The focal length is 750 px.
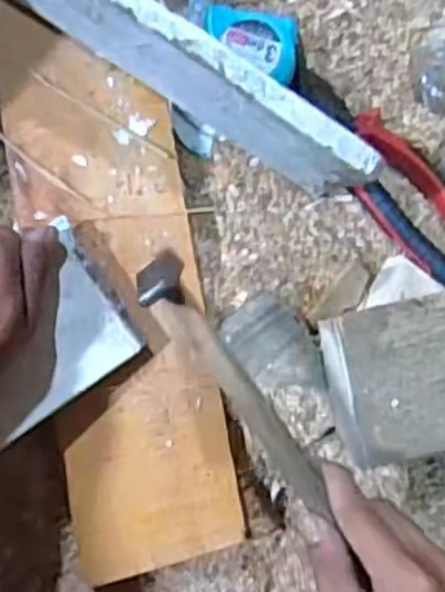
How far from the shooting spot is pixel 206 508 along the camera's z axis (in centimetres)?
44.8

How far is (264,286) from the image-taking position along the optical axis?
0.493m

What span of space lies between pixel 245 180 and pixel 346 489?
21.1 cm

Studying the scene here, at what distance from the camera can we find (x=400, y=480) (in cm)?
51.6

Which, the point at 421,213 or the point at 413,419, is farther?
the point at 421,213

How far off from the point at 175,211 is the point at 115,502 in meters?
0.180

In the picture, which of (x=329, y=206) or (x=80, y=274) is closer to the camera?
(x=80, y=274)

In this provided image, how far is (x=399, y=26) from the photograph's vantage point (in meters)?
0.551

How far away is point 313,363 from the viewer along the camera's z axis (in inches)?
19.10

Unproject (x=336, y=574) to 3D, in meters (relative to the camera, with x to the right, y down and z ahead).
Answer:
(0.059, 0.145, 0.385)

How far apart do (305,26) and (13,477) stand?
0.355 meters

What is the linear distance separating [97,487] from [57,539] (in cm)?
6.0

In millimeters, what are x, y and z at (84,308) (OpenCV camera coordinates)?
(-79, 7, 424)

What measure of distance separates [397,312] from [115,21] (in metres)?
0.236

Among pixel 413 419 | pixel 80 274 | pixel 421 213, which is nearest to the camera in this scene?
pixel 80 274

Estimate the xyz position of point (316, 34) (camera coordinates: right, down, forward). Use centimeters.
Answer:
(6.0, -17.3, 53.5)

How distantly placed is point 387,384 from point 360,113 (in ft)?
0.589

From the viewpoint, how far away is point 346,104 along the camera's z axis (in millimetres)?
529

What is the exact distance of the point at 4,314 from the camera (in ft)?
1.198

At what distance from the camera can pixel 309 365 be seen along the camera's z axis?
0.485 m

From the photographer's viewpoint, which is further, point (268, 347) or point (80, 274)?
point (268, 347)

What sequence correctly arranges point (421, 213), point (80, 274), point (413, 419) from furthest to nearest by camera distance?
1. point (421, 213)
2. point (413, 419)
3. point (80, 274)

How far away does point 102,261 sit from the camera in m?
0.449
